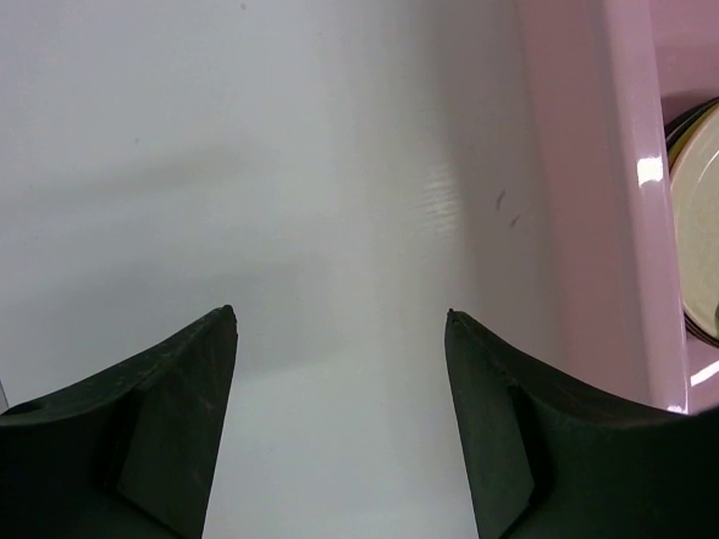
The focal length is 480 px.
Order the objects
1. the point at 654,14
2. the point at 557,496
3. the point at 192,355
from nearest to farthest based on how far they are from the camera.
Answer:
the point at 557,496, the point at 192,355, the point at 654,14

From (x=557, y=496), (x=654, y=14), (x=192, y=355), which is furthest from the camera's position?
(x=654, y=14)

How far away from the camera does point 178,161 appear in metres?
0.299

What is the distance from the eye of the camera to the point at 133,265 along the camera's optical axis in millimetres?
308

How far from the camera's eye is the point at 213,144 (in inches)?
11.70

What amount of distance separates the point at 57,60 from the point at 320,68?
161 mm

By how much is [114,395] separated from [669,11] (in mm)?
354

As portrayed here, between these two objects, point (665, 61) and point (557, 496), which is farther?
point (665, 61)

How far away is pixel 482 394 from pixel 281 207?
222mm

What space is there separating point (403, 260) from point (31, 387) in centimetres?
26.2

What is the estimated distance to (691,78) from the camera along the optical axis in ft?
0.947

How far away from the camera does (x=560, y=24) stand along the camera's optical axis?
283 millimetres

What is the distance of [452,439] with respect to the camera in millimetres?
325

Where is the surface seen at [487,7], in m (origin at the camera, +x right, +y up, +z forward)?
(0.078, 0.159, 0.285)

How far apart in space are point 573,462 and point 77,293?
326 mm

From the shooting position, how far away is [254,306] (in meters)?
0.312

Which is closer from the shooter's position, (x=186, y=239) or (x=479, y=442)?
(x=479, y=442)

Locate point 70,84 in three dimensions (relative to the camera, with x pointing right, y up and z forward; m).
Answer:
(-0.178, 0.114, 0.292)

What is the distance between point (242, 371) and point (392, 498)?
0.136 meters

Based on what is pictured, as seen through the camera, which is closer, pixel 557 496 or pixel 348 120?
pixel 557 496

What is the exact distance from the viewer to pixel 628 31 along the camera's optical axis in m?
0.148

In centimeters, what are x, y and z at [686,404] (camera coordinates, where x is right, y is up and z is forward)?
(11.7, -4.8, 16.9)

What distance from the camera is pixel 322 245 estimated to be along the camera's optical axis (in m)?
0.306
